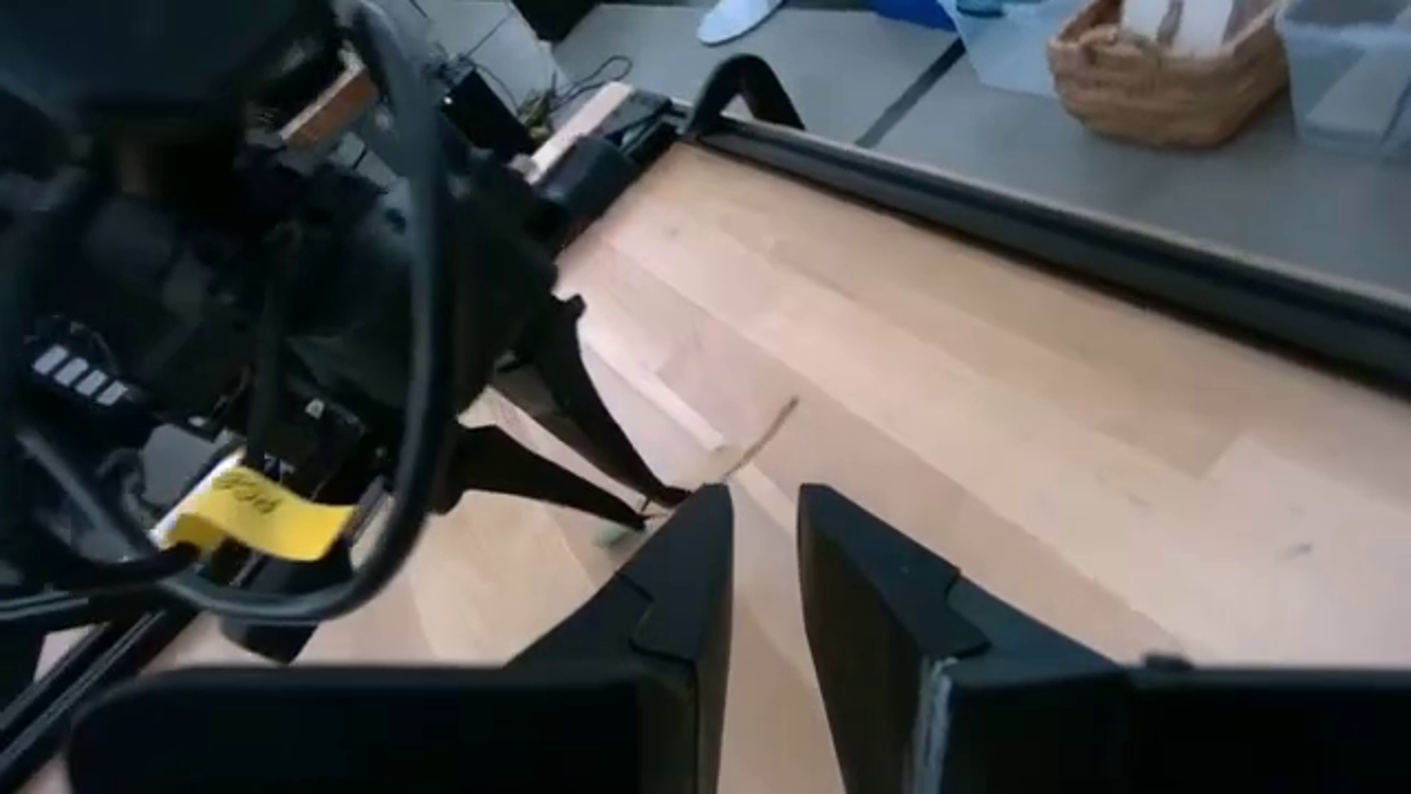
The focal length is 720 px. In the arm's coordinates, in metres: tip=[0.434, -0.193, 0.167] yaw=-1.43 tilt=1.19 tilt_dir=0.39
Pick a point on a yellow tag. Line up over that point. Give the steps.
Yellow tag: at (252, 519)
Spot straight below the gripper: (1033, 787)
Error right in the picture ≈ -0.085 m
Error up in the picture ≈ 0.009 m
Picture right, in the arm's axes = (cos(yaw), sin(yaw)) = (cos(-1.43), sin(-1.43)) = (0.140, -0.990)
Picture up, in the arm's axes = (-sin(yaw), cos(yaw)) = (0.990, 0.140)
Move = error right × picture right + error up × picture up = -0.085 × (0.140, -0.990) + 0.009 × (0.990, 0.140) = (-0.003, 0.085) m
Target = tip + move = (0.434, -0.193) + (-0.003, 0.085) = (0.431, -0.108) m
Length of the move = √((-0.003)² + 0.085²) = 0.085 m
Lined up already (within 0.02 m)? 0.085 ≥ 0.02, so no
